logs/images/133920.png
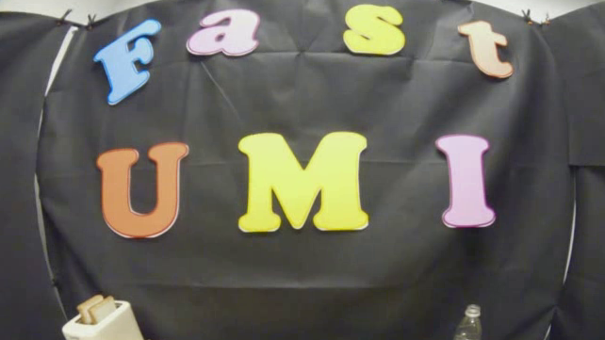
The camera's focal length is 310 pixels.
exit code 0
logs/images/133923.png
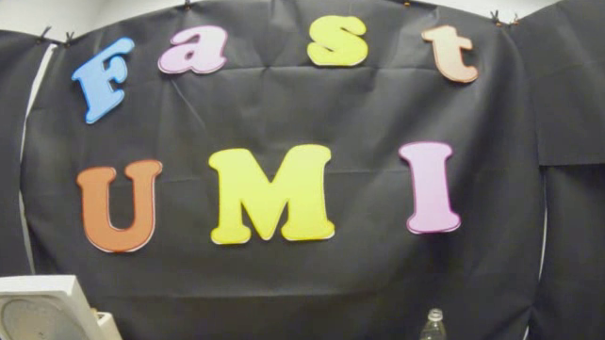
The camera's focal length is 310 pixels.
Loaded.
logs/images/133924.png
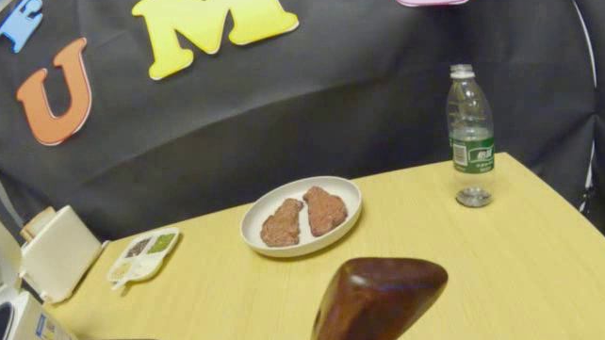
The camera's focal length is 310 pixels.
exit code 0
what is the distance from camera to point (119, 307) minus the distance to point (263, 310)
about 94 millimetres
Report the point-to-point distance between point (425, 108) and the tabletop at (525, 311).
about 516 millimetres
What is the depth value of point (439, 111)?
about 613 millimetres
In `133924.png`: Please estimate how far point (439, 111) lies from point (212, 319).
about 622 millimetres
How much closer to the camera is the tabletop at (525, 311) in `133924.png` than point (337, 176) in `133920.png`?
641 millimetres
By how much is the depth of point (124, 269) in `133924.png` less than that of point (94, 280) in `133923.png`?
273 millimetres
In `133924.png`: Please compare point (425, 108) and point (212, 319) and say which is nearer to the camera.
point (212, 319)
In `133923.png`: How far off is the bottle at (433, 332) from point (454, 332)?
about 392 millimetres
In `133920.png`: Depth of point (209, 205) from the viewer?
about 828 millimetres
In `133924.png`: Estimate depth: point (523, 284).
about 230 millimetres
